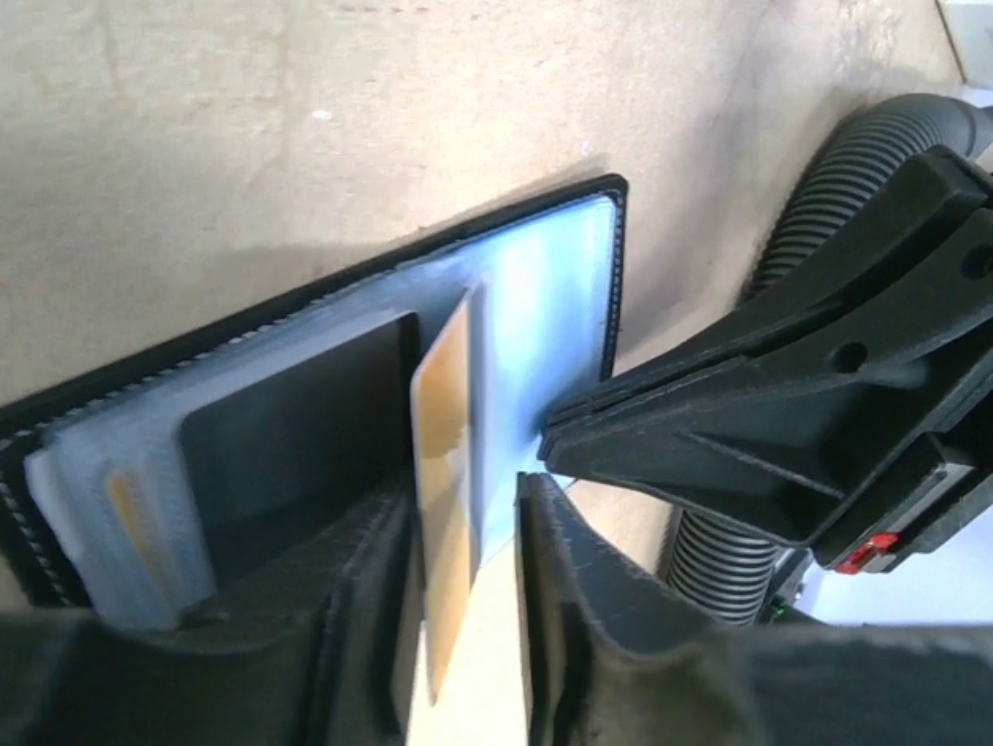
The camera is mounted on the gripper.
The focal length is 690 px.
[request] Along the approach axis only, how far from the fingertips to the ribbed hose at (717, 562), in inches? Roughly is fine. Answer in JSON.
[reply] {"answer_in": 2}
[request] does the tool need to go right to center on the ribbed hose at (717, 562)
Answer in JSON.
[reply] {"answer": true}
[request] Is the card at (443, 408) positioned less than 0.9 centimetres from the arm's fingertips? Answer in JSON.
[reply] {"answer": false}
